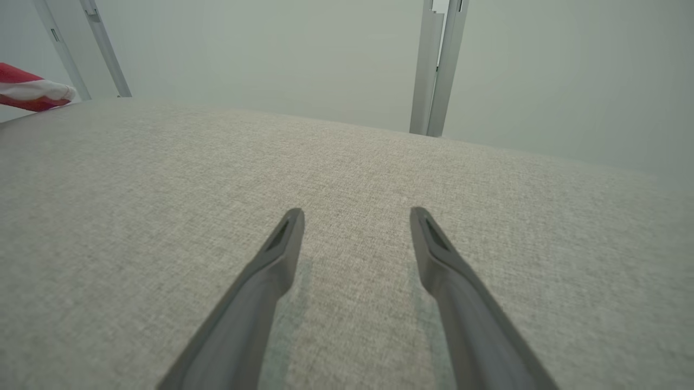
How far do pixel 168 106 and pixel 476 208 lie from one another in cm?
38.1

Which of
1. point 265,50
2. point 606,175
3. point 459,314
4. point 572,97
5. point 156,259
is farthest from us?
point 265,50

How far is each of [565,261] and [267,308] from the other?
0.130 meters

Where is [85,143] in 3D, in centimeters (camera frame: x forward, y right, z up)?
(23.9, -24.3, 4.8)

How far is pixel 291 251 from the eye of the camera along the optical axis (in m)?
0.089

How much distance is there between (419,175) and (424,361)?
120 millimetres

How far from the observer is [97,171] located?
191 mm

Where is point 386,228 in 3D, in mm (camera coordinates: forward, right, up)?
(137, 21, -17)

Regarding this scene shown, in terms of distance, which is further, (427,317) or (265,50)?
(265,50)

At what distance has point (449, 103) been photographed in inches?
20.90

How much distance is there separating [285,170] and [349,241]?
0.083 m

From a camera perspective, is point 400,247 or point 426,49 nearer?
point 400,247

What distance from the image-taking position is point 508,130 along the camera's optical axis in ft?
1.684

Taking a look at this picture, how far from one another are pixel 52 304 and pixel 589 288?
223 mm

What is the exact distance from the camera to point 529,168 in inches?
7.69

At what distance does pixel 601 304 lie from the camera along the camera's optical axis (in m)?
0.101

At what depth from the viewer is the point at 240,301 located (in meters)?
0.067

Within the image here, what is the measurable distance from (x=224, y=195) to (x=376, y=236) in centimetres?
9.7

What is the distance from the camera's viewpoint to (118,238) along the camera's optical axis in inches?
5.27

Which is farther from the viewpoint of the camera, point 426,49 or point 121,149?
point 426,49

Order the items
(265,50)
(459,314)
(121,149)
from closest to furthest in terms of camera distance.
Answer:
(459,314), (121,149), (265,50)

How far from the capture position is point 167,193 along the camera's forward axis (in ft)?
0.543

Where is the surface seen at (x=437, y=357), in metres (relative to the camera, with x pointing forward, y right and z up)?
(0.087, 0.030, -0.054)
